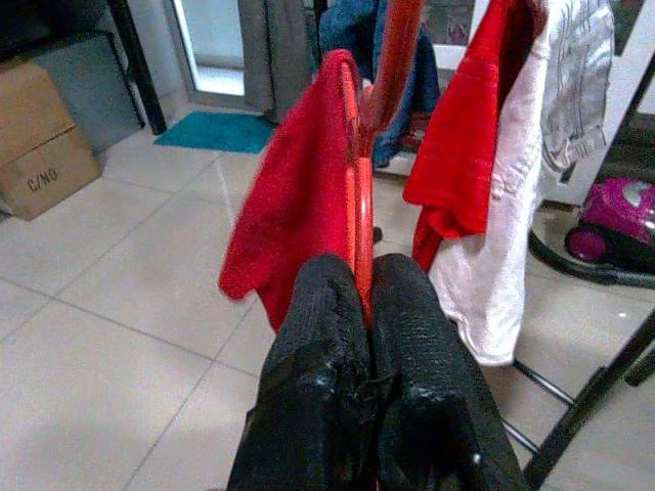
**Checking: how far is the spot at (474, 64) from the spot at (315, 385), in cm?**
40.2cm

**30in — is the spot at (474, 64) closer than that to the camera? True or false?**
true

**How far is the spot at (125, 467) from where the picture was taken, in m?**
0.793m

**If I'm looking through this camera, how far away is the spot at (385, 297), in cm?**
7.7cm

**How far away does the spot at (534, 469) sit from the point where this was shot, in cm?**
72.8cm

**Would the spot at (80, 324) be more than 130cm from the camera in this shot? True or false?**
false

